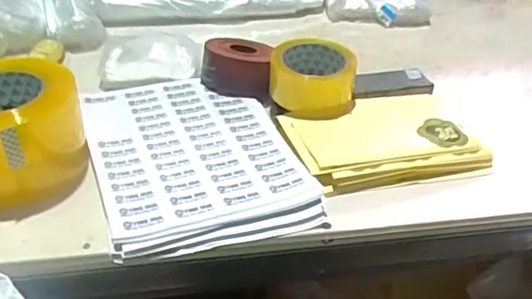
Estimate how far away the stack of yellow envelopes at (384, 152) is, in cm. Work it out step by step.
Endpoints: (277, 118), (491, 167)
True span ~ 25.6 cm
Apparent span = sqrt((491 - 277)**2 + (167 - 118)**2) = 220 px
Focal length ~ 550 px
Depth = focal length * true span / apparent span = 550 * 25.6 / 220 = 64.0 cm
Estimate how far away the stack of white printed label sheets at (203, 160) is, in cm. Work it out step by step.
Endpoints: (108, 228), (321, 185)
True span ~ 24.1 cm
Apparent span = sqrt((321 - 108)**2 + (228 - 185)**2) = 217 px
Depth = focal length * true span / apparent span = 550 * 24.1 / 217 = 61.1 cm
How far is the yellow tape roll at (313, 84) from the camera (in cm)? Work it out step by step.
Endpoints: (269, 77), (355, 77)
True span ~ 10.7 cm
Apparent span = 355 - 269 = 86 px
Depth = focal length * true span / apparent span = 550 * 10.7 / 86 = 68.4 cm
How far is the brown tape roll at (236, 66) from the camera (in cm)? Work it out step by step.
Endpoints: (201, 70), (269, 70)
True span ~ 8.9 cm
Apparent span = 269 - 201 = 68 px
Depth = focal length * true span / apparent span = 550 * 8.9 / 68 = 72.0 cm
